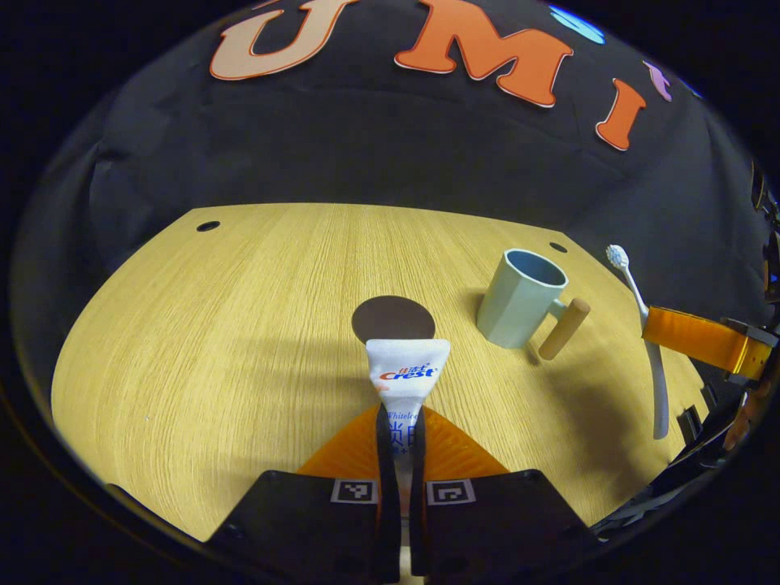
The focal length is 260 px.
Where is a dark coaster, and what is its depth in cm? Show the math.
Pixel: (392, 319)
Edges: (351, 321), (431, 315)
Apparent span = sqrt((431 - 351)^2 + (321 - 315)^2) = 80 px
True span ≈ 10.3 cm
Distance = focal length * true span / apparent span = 260 * 10.3 / 80 = 33.5 cm
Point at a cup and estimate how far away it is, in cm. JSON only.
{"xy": [520, 297], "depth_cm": 26.0}
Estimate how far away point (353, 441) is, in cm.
9.4
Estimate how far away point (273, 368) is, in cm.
22.9
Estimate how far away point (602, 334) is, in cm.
36.2
